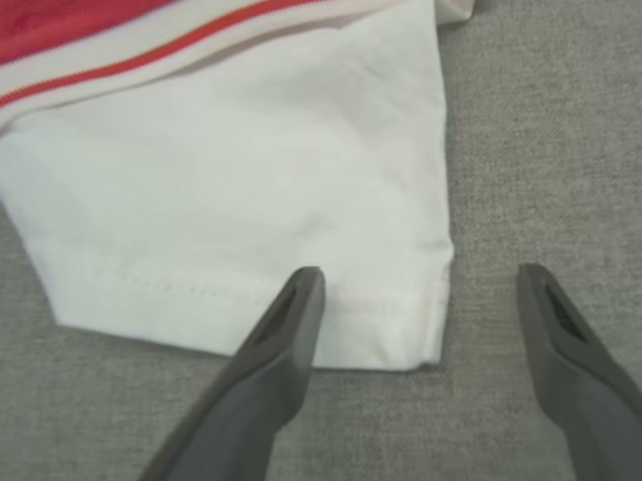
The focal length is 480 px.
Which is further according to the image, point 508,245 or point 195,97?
point 195,97

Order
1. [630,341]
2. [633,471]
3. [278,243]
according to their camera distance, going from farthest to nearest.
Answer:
[278,243]
[630,341]
[633,471]

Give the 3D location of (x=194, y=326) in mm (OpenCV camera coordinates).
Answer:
(-29, 20, 120)

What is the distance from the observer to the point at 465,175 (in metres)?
0.113

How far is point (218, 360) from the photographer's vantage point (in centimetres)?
11.8

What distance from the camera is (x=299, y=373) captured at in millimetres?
88

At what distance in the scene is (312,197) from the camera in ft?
0.393

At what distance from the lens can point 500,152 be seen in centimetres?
11.3

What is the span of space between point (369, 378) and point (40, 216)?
0.097 meters

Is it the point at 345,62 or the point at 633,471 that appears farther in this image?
the point at 345,62

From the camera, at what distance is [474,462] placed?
93 millimetres

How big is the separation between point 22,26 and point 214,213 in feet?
0.294

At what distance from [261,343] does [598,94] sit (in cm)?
10.0

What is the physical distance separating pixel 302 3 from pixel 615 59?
8.5 cm

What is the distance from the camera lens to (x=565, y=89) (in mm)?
115

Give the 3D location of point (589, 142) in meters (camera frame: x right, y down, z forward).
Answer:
(0.064, -0.024, 0.107)

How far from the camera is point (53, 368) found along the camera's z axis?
127mm

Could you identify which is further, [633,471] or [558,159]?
[558,159]

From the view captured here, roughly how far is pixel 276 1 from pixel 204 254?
72mm

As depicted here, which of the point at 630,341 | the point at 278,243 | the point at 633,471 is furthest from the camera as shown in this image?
the point at 278,243

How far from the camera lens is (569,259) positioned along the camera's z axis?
0.324 ft

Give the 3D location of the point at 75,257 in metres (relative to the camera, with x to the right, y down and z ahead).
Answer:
(-0.061, 0.004, 0.133)

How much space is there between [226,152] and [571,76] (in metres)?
0.092
